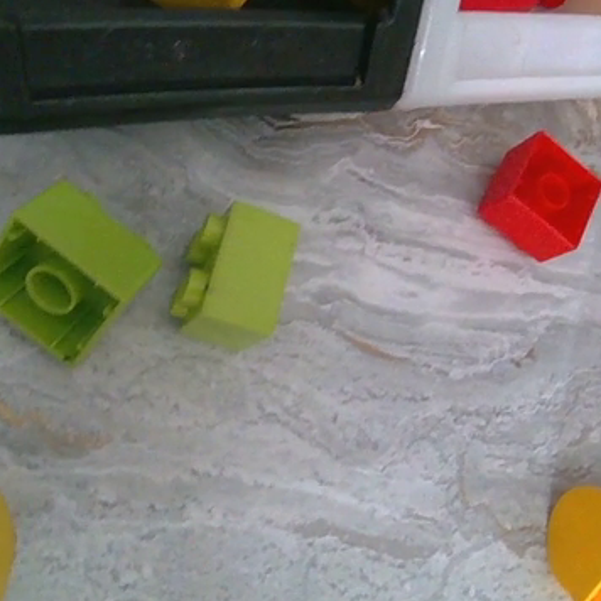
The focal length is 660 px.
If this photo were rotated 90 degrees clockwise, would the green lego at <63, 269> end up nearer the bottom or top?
top
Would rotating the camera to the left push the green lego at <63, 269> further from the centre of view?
no
